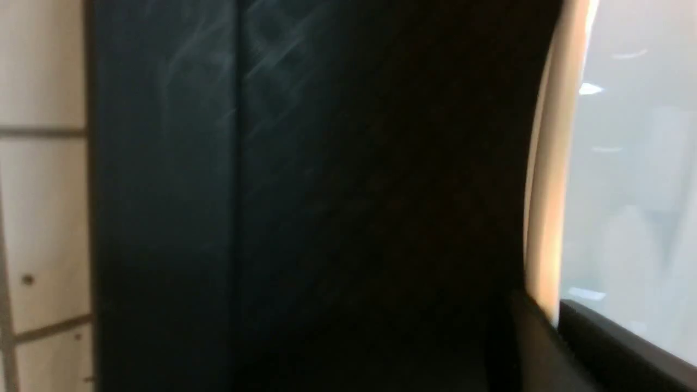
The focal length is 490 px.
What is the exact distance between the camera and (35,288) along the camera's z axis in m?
0.105

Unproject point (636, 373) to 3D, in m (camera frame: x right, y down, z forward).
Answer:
(0.047, 0.028, 0.082)

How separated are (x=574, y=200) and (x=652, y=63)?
0.076 m

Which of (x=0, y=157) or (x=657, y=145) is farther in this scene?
(x=657, y=145)

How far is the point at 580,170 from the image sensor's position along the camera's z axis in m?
0.210

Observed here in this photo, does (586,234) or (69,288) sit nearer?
(69,288)

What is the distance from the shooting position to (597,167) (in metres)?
0.215

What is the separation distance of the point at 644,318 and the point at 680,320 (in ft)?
0.110

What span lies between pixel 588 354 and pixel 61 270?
10.8 centimetres

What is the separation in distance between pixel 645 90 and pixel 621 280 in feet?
0.291

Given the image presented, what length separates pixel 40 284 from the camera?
10.6 centimetres

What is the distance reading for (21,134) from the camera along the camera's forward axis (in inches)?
3.97

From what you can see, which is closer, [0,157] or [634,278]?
[0,157]

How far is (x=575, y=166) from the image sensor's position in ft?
0.682

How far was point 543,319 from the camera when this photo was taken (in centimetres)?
9.9

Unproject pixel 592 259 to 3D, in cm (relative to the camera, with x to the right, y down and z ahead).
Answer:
(10.8, 2.6, 22.1)

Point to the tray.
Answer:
[326,191]

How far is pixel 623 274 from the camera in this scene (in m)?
0.234
